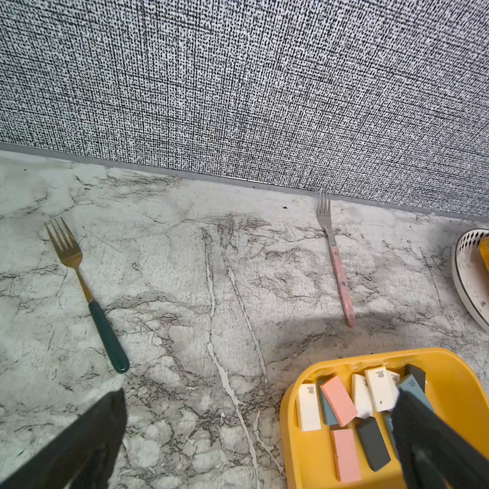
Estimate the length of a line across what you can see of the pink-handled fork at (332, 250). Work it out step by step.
Physical span ≈ 21.3 cm
Endpoints: (319, 192), (350, 327)
Span in the image = √((350 - 319)² + (327 - 192)²) = 139 px
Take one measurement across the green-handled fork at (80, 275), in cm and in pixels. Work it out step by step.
Physical span ≈ 19.9 cm
Endpoints: (53, 220), (127, 369)
Span in the image = √((127 - 53)² + (369 - 220)²) = 166 px
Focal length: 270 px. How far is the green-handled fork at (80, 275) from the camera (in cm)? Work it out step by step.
Distance from the camera = focal length × physical span / span in the image = 270 × 19.9 / 166 = 32.4 cm
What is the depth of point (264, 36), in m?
0.31
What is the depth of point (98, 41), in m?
0.31
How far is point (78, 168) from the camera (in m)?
0.38
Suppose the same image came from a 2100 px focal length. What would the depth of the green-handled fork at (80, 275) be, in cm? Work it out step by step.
Distance from the camera = focal length × physical span / span in the image = 2100 × 19.9 / 166 = 251.7 cm
